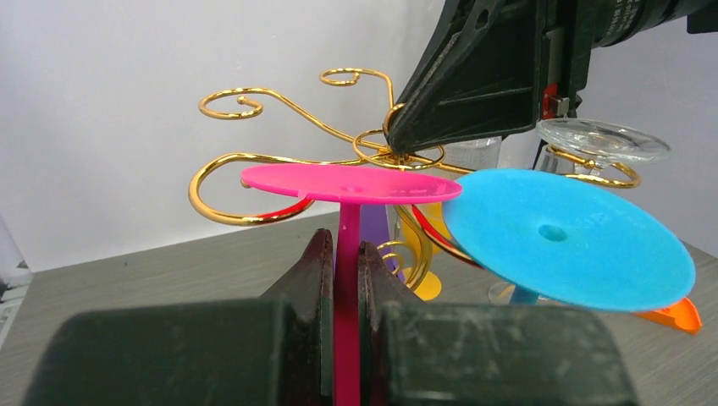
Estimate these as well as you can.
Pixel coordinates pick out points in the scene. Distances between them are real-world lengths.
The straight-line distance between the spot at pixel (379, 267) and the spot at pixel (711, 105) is 87.6 cm.
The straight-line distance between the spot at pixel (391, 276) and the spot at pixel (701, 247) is 89.6 cm.
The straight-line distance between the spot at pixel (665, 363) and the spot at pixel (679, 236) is 41.0 cm.
